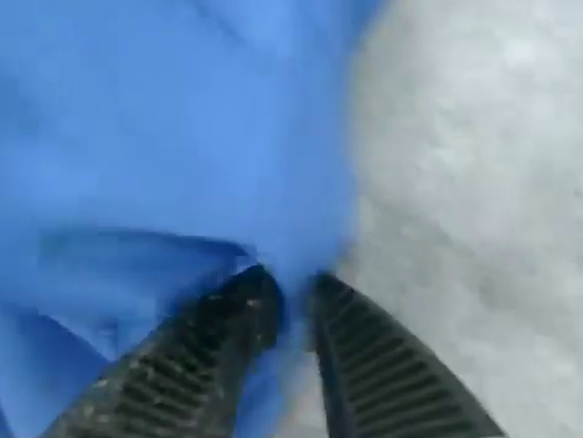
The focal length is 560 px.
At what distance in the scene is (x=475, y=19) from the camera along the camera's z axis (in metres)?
0.124

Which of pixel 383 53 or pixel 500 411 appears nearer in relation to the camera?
pixel 383 53

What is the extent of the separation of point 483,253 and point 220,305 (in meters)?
0.070

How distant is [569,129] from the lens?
0.132 m

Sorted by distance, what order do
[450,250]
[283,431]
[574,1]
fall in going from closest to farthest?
[574,1]
[450,250]
[283,431]

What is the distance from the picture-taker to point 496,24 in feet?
0.407

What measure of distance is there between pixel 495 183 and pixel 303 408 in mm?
86

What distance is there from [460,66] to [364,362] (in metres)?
0.071

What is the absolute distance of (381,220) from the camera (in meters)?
0.144

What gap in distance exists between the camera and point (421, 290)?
151mm

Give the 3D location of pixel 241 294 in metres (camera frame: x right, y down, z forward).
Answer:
(-0.011, 0.017, 0.124)

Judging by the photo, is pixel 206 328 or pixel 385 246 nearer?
pixel 206 328

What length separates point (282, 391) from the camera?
0.164 m

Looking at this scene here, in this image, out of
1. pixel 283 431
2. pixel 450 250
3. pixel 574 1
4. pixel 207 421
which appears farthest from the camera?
pixel 283 431

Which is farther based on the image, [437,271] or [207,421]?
[437,271]

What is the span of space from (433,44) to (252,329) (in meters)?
0.075

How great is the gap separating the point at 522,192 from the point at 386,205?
0.034 meters

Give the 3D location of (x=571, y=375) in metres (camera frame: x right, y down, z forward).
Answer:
(0.078, 0.044, 0.157)

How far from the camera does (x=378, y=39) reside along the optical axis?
0.127 metres

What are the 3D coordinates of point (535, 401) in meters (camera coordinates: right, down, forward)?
(0.070, 0.052, 0.161)

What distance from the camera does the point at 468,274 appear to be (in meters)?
0.148

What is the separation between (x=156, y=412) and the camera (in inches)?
3.52

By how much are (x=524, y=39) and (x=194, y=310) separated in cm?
9.4
